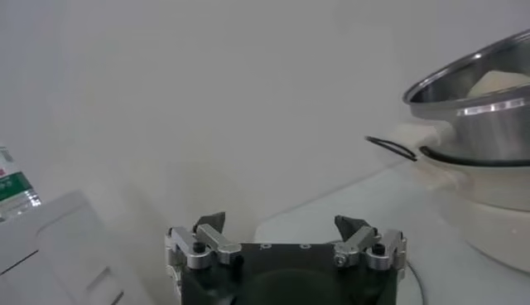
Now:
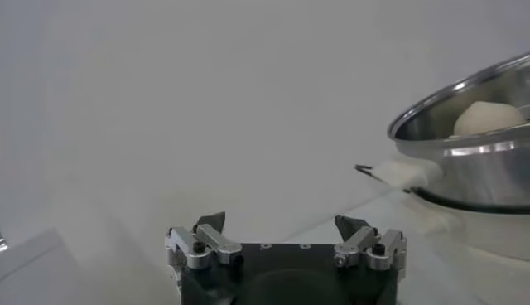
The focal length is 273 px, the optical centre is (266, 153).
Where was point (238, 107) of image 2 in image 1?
[254, 77]
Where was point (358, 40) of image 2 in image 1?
[375, 12]
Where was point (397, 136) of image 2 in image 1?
[412, 101]
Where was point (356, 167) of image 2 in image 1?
[368, 138]
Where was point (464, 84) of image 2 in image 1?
[478, 55]
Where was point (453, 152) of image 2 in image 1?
[465, 111]
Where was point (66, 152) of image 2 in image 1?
[89, 119]
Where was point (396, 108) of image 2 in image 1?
[408, 82]
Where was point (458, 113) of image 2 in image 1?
[472, 83]
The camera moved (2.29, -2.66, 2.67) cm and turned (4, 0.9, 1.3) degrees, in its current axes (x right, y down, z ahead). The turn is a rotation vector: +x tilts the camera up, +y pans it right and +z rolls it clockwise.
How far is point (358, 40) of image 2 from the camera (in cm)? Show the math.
In image 1: (375, 12)
Lens distortion: small
Corrected for the turn = (375, 12) rotated by (-4, -0.9, -1.3) degrees = (364, 34)
Parallax in x = 364 - 358 = 6 px, too small to triangulate
Depth by eye ≈ 61.0 cm
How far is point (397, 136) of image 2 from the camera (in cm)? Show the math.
In image 1: (412, 101)
Lens distortion: small
Corrected for the turn = (412, 101) rotated by (-4, -0.9, -1.3) degrees = (404, 118)
Parallax in y = 118 - 136 = -18 px
Pixels from centre = 118 - 153 = -35 px
Depth = (focal length · move down - pixels from centre · move ahead) / parallax = (273 · (-2.66) - (-35) · 2.67) / (-18) = (-726.18 - (-93.45)) / (-18) = -632.73 / (-18) = 35.2 cm
